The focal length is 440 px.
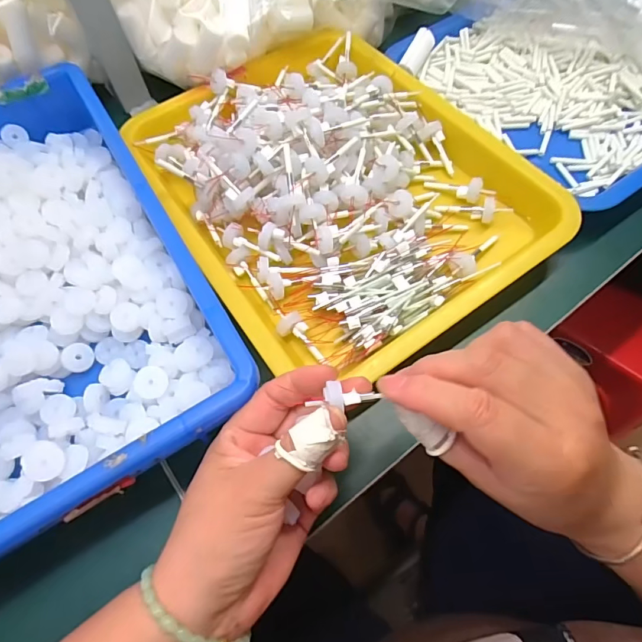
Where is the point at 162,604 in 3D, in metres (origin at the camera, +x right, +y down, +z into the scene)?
(-0.073, 0.130, 0.201)

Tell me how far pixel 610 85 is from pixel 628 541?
0.402 m

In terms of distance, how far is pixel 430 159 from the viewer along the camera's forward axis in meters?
0.392

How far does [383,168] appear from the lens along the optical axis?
350 millimetres

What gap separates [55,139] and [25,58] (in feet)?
0.223

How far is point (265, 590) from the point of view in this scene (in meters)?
0.224

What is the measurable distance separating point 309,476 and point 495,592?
1.258 feet

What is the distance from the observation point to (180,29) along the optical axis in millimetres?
388

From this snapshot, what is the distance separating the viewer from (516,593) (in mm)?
471

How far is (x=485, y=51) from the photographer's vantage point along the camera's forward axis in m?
0.444

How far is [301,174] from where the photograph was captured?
340mm

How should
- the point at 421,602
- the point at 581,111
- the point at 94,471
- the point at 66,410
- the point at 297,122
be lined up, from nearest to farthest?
the point at 94,471 → the point at 66,410 → the point at 297,122 → the point at 581,111 → the point at 421,602

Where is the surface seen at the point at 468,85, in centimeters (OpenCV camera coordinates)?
(14.2, -22.6, 42.2)

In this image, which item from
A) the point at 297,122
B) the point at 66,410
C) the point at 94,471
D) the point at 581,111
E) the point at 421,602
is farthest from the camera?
the point at 421,602

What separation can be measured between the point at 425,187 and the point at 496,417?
257mm

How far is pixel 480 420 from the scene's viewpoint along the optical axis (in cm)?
18.4

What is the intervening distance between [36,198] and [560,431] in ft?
1.260

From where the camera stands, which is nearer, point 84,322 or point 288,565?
point 288,565

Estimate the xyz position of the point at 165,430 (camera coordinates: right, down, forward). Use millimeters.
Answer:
(-85, 60, 240)

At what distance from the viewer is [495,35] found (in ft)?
1.472

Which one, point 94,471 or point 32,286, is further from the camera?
point 32,286

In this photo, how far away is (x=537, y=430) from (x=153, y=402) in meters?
0.228

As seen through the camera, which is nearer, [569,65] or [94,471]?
[94,471]
